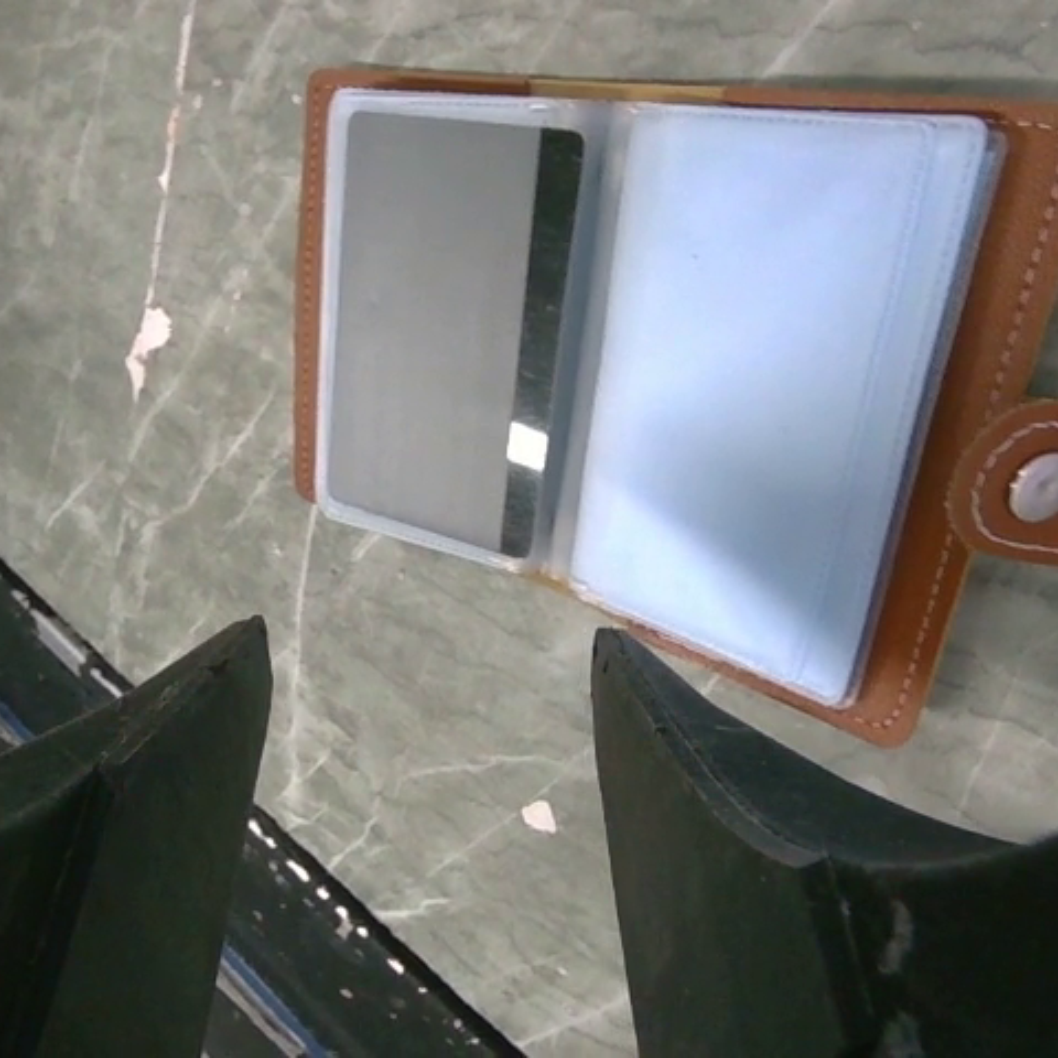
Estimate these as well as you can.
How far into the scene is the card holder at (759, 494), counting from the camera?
6.6 inches
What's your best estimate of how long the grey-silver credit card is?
3.3 inches
